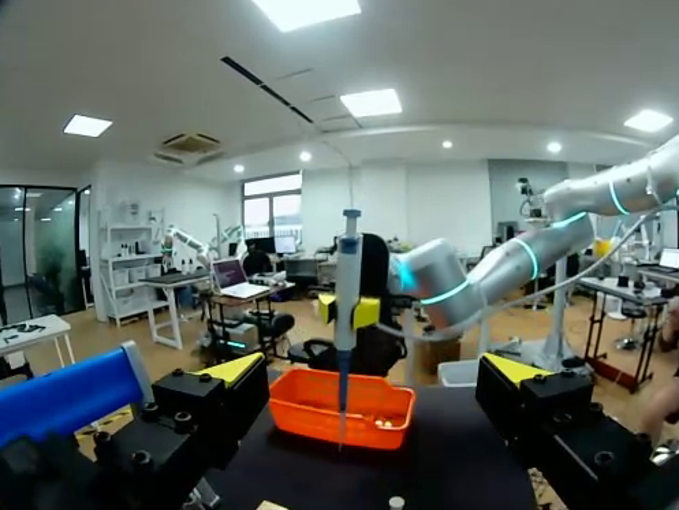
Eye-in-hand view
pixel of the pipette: (346, 308)
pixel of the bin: (372, 427)
